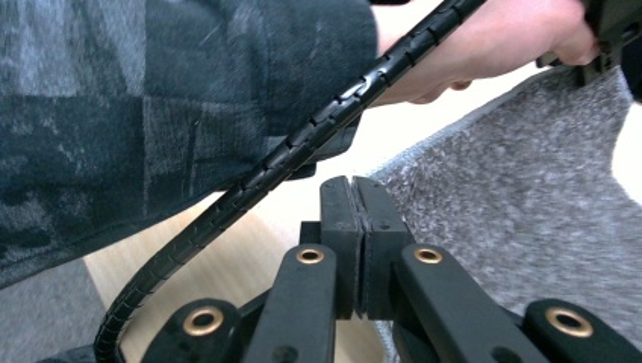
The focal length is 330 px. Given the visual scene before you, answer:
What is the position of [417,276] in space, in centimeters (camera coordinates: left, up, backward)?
(-1.9, -1.9, -6.4)

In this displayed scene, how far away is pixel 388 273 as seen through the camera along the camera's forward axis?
0.259ft

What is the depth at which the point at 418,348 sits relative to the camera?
0.065 meters

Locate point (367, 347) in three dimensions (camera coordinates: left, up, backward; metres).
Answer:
(-0.027, -0.097, -0.192)

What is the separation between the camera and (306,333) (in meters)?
0.050

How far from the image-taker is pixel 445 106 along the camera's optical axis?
389 millimetres

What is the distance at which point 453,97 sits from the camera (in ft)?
1.335

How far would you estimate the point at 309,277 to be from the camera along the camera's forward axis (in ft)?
0.207

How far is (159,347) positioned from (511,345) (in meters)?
0.053

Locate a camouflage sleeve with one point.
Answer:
(152,99)

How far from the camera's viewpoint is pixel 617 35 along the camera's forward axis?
0.167 meters

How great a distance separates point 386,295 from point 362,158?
0.238 metres

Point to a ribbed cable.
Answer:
(302, 144)

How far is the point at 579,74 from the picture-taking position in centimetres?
22.5

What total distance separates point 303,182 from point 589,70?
0.222 metres
